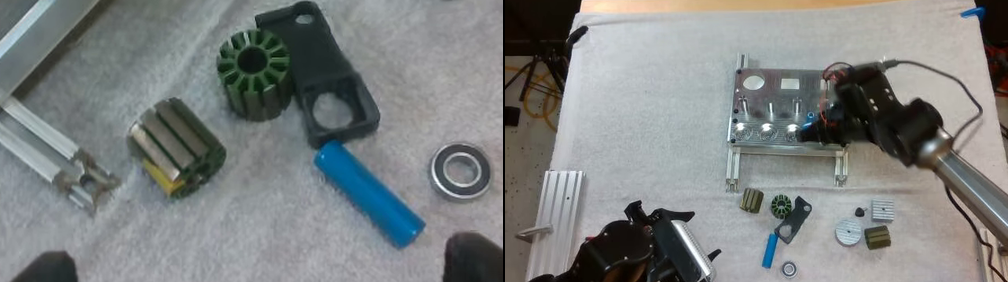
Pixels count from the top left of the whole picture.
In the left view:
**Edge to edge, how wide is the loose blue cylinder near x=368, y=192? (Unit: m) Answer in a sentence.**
A grasp on the loose blue cylinder near x=368, y=192 requires a jaw opening of about 0.018 meters.

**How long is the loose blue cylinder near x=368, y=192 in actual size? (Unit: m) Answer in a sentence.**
The actual length of the loose blue cylinder near x=368, y=192 is close to 0.066 meters.

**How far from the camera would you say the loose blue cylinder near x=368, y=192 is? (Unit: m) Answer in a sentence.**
The picture puts the loose blue cylinder near x=368, y=192 at a depth of 0.359 meters.

